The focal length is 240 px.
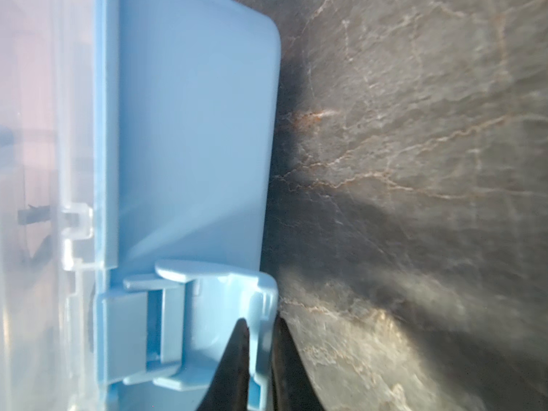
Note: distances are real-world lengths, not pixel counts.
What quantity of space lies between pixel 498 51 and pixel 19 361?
18.1 cm

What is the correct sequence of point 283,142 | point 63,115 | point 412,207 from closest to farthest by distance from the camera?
point 63,115 < point 412,207 < point 283,142

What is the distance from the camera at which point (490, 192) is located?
79 millimetres

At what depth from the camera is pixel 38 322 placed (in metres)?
0.081

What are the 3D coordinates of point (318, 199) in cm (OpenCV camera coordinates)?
(2.2, -0.3, 12.6)

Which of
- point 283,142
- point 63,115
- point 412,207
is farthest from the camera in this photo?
point 283,142

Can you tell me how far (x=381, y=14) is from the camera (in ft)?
0.320

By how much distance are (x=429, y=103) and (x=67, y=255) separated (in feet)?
0.440

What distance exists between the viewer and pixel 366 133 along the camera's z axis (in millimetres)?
105

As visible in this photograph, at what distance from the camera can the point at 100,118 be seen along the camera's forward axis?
7.3 cm

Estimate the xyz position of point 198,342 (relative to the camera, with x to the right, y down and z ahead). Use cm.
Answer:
(-3.0, 5.0, 9.5)

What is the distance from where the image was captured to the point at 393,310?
0.102 meters

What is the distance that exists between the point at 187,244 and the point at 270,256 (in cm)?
6.9

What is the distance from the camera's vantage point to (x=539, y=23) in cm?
6.9

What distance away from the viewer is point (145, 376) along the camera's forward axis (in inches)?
3.37

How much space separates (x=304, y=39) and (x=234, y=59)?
1.96 inches

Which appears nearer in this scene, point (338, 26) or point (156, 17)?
point (156, 17)

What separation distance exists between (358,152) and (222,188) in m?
0.060

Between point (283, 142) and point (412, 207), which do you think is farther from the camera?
point (283, 142)

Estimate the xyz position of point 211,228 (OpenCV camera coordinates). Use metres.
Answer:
(-0.027, 0.009, 0.102)

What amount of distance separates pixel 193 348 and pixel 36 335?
0.180 ft

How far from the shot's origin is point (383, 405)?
108 mm
